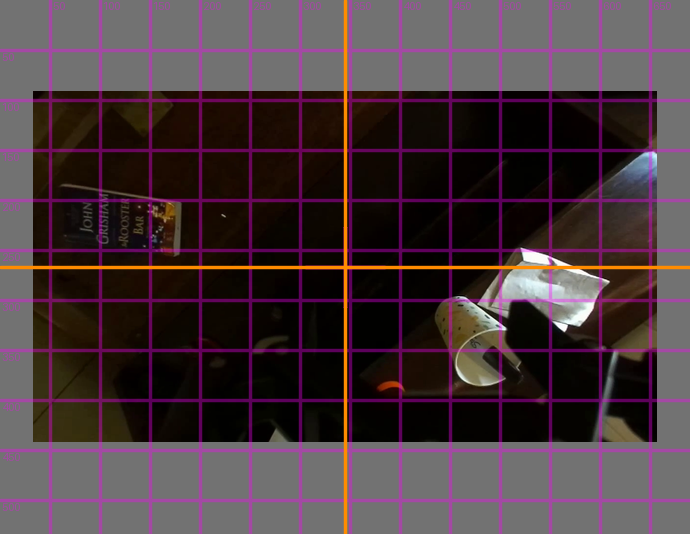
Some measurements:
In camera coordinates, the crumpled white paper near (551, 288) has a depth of 21.5 inches.
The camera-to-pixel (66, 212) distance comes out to 25.9 inches.
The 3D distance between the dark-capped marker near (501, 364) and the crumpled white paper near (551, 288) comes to 7.3 inches.
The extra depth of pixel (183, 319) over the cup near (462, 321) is 11.8 inches.
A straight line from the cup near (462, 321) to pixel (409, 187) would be 13.5 inches long.
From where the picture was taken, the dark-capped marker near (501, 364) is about 17.2 inches away.
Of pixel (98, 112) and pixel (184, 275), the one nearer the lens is pixel (98, 112).
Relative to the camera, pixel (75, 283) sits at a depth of 27.9 inches.
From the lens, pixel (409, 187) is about 28.0 inches away.
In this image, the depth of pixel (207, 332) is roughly 30.8 inches.
